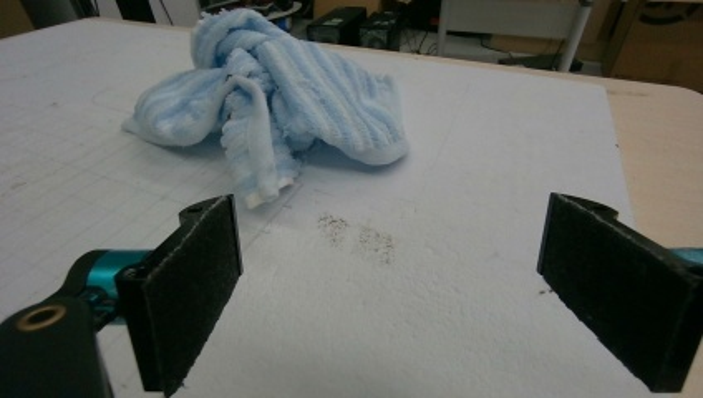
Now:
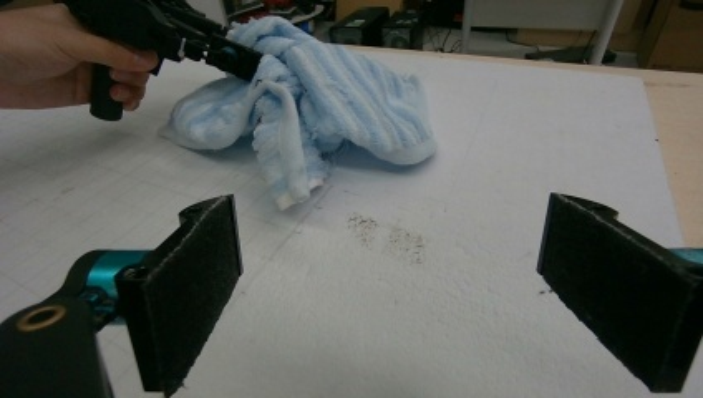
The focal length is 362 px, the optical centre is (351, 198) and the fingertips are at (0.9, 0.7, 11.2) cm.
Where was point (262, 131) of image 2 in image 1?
[231, 128]
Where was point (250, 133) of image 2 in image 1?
[219, 129]
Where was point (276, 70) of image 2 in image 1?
[247, 65]
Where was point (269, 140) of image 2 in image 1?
[238, 136]
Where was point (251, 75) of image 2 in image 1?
[221, 69]
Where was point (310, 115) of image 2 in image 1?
[282, 112]
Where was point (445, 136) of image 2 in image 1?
[417, 137]
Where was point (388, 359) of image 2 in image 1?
[355, 360]
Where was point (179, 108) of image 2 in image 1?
[145, 102]
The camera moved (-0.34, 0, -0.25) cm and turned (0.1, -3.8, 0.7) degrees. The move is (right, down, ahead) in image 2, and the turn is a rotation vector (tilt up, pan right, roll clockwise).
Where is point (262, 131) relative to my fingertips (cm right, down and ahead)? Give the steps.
Match in image 1: (231, 128)
Lens distortion: small
With the camera's turn undone = (231, 128) rotated by (-0.1, 3.8, -0.7) degrees = (256, 131)
Shift in x = 256 − 262 = -6 px, too small to triangulate
Depth ≈ 22.2 cm
Right of the camera = (x − centre x) × depth / focal length = (262 − 351) × 22.2 / 362 = -5.5 cm
Down from the camera = (y − centre y) × depth / focal length = (131 − 198) × 22.2 / 362 = -4.1 cm
Offset = (right, down, depth) − fingertips = (-5.5, -4.1, 22.2) − (0.9, 0.7, 11.2) = (-6.4, -4.8, 11.0) cm
If I closed now, would that point be between the fingertips? no
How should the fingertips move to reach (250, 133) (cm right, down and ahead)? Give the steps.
Match in image 1: (219, 129)
Lens distortion: small
With the camera's turn undone = (219, 129) rotated by (-0.1, 3.8, -0.7) degrees = (245, 133)
Shift in x = 245 − 250 = -5 px, too small to triangulate
Depth ≈ 30.8 cm
Right of the camera = (x − centre x) × depth / focal length = (250 − 351) × 30.8 / 362 = -8.6 cm
Down from the camera = (y − centre y) × depth / focal length = (133 − 198) × 30.8 / 362 = -5.5 cm
Offset = (right, down, depth) − fingertips = (-8.6, -5.5, 30.8) − (0.9, 0.7, 11.2) = (-9.5, -6.2, 19.6) cm
If I closed now, would that point be between the fingertips? no
